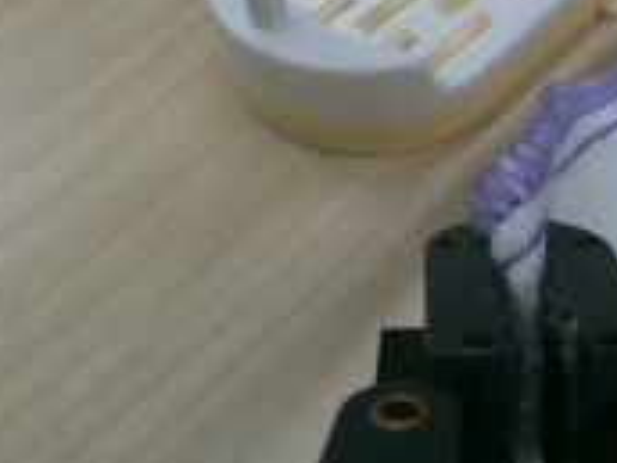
Is the gap between the camera and the point at [374, 421] smaller than 100 millimetres? True or false? true
Is the gap between the camera and the point at [84, 310] smaller than 70 millimetres? True or false? false
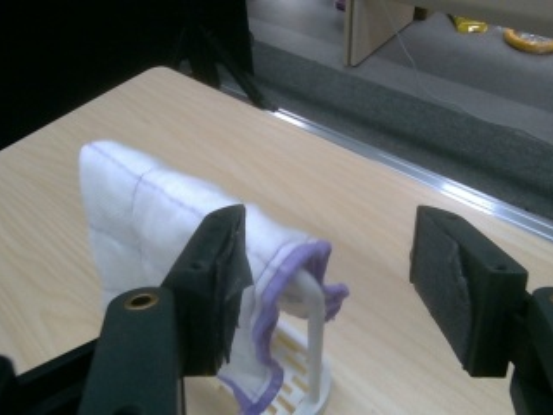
Is the gap between the camera and the point at [277, 305] smaller than 360 millimetres? True or false? true
Is the gap between the camera and the point at [444, 381] smaller than 600 millimetres? True or false? true
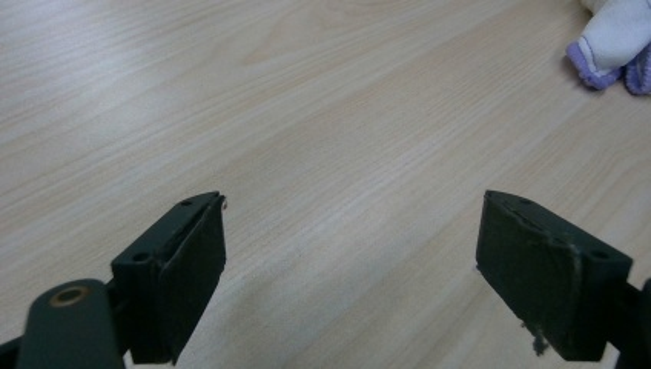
Is the gap between the camera and the point at [326, 237] smaller than 93 millimetres? True or false? false
Is the gap between the camera and the point at [395, 160] smaller than 300 millimetres? True or false? true
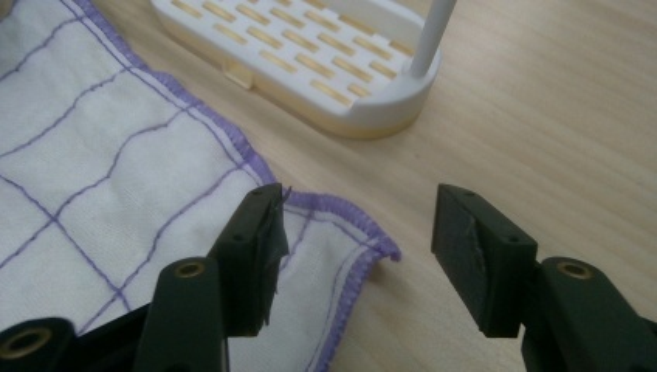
Is the gap between the camera and the point at [601, 118] smaller than 240 millimetres? True or false? true
Is the gap between the camera and the point at [368, 292] smaller than 60 millimetres? True or false? false
